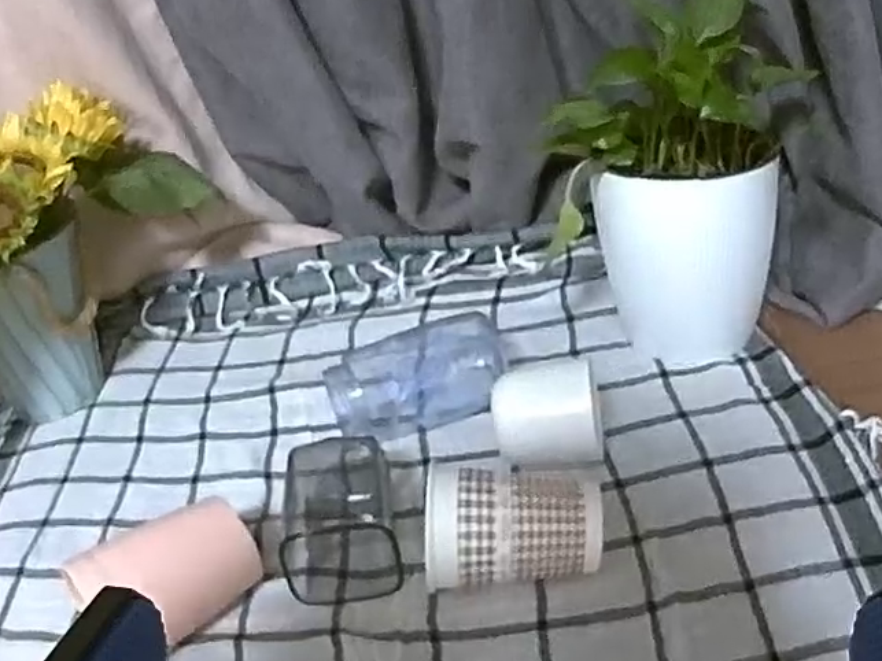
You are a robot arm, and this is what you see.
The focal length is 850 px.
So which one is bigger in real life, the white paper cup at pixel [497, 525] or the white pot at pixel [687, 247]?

The white pot.

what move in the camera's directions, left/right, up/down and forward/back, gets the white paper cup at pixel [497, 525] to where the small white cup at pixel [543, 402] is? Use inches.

Right 1.1 inches / up 2.3 inches / forward 3.3 inches.

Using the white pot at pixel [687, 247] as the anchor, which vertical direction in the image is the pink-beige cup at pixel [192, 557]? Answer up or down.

Down.

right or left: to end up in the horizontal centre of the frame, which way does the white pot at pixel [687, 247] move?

Left.

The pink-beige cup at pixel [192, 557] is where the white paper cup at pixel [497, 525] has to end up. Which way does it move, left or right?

Left.

